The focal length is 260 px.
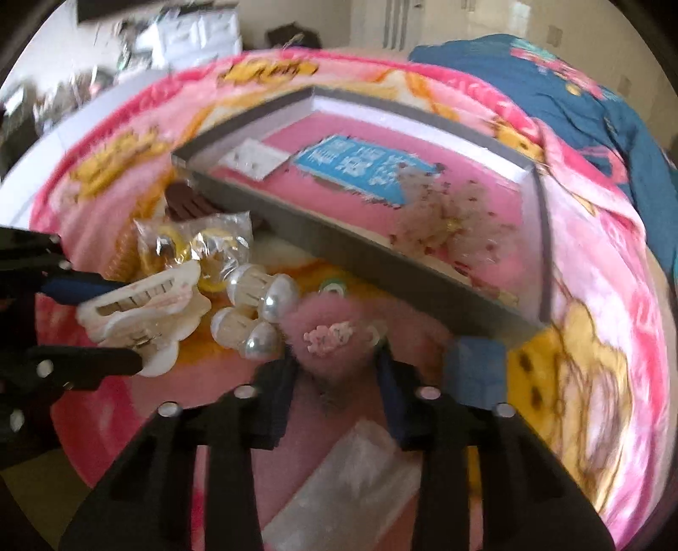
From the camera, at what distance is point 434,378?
4.84 inches

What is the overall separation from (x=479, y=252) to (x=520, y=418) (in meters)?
0.10

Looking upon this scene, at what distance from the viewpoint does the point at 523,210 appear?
0.20 meters

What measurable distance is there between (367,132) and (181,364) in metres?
0.29

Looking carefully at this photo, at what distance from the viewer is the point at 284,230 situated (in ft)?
0.51

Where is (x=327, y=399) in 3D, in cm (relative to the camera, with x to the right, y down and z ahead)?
(-0.5, 5.7, 11.5)

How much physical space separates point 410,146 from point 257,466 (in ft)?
1.00

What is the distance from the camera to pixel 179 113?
0.32 meters

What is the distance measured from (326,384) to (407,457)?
49 millimetres

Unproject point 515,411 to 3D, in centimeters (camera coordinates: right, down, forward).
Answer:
(5.7, 4.3, 6.1)

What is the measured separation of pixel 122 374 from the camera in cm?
8.1

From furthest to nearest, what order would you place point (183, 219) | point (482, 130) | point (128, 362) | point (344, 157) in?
point (482, 130) > point (344, 157) > point (183, 219) > point (128, 362)

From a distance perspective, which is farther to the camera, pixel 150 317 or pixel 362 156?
pixel 362 156

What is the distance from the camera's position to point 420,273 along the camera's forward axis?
0.400 ft

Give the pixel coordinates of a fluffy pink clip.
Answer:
(335,339)

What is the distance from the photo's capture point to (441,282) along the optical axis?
11.8 cm

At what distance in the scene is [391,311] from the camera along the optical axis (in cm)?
14.5

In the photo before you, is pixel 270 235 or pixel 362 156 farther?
pixel 362 156
